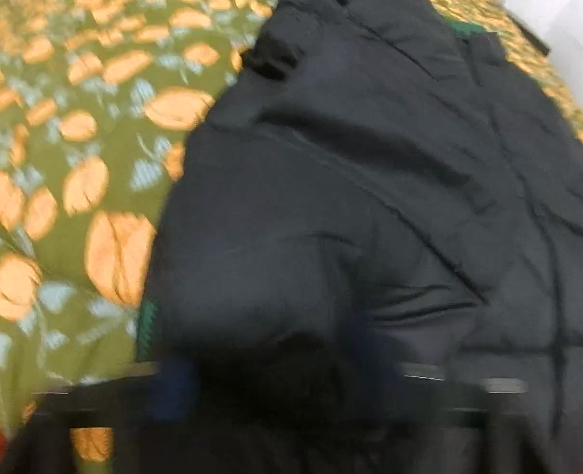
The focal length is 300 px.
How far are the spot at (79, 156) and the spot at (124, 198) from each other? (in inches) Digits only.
2.1
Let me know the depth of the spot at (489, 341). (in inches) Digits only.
4.8
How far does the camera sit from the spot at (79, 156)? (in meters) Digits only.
0.154
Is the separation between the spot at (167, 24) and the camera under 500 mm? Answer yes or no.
Yes.
